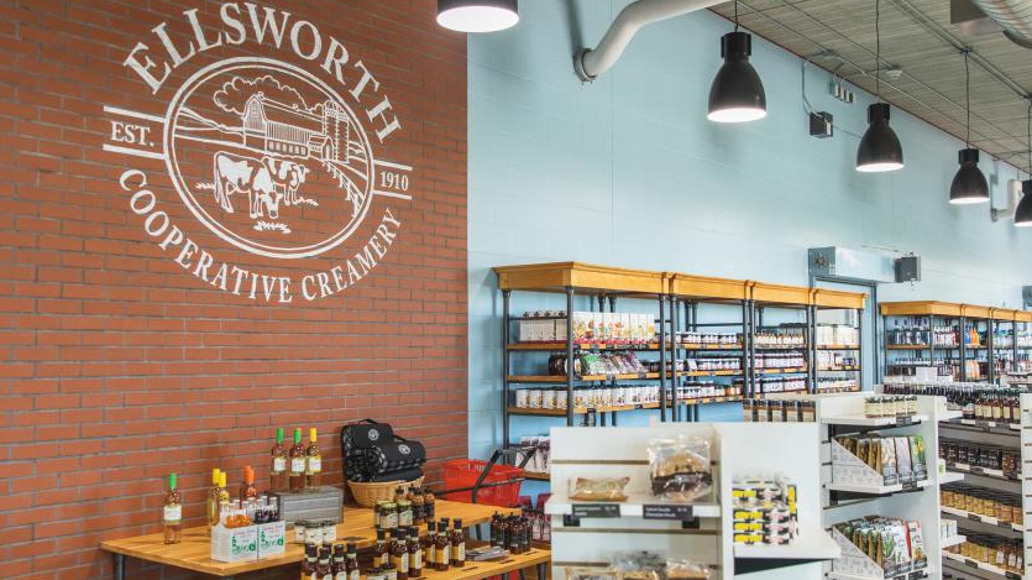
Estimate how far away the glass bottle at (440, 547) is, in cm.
460.4
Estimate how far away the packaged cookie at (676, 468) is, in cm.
293.9
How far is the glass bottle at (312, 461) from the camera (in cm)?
516.4
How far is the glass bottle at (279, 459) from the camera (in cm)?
503.9
